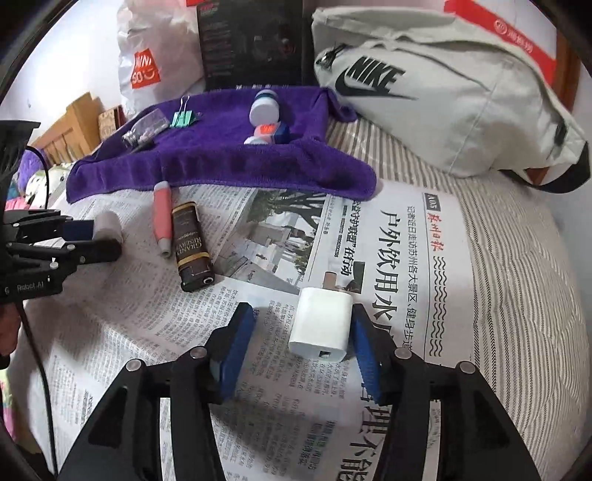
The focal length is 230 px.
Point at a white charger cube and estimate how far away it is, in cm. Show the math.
Location: (319, 335)
Edges: (294, 320), (349, 328)
Apparent size = √((349 - 294)² + (328 - 320)²) = 56 px
Physical size ≈ 2.5 cm
Distance = focal length × physical size / apparent size = 230 × 2.5 / 56 = 10.3 cm
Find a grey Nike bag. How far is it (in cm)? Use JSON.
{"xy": [461, 96], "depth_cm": 13.9}
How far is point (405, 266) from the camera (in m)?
0.138
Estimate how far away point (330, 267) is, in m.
0.141
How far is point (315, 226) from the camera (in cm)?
16.1
